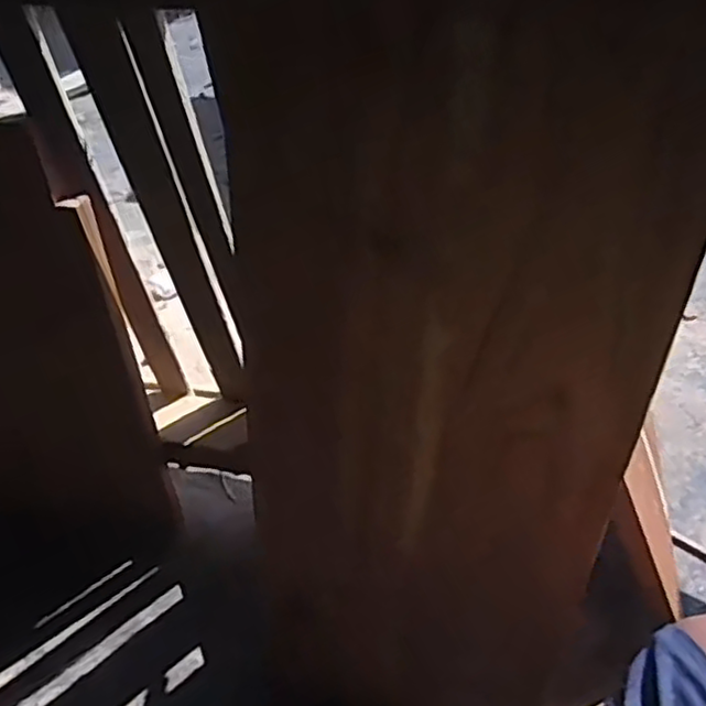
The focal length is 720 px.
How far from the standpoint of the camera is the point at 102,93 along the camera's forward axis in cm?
49.2

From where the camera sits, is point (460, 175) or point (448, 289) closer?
point (460, 175)

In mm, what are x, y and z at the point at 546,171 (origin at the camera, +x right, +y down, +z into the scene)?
(90, -85, 322)

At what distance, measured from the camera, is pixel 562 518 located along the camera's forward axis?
0.445 m

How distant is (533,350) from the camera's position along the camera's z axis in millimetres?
387

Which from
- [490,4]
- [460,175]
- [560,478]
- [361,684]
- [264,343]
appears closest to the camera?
[490,4]

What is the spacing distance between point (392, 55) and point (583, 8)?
8.8 cm

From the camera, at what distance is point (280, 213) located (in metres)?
0.405

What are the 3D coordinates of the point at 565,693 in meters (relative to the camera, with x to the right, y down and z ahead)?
(0.208, 0.327, 0.716)

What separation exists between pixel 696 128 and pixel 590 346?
0.405ft

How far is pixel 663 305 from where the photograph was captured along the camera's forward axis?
1.107 feet

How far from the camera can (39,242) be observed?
631mm

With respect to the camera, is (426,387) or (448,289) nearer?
(448,289)

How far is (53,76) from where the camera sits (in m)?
0.491

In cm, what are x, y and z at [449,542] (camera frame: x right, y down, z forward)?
(6.8, 12.8, 50.2)

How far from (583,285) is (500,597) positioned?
0.853ft

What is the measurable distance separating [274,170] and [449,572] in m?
0.308

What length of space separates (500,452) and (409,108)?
213 millimetres

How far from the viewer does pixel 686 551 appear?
2.490ft

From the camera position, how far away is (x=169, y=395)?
0.776 m

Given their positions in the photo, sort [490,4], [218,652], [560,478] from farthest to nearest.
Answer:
[218,652] → [560,478] → [490,4]

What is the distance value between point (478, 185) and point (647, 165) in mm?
76

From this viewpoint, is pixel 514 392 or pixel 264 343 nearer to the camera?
pixel 514 392
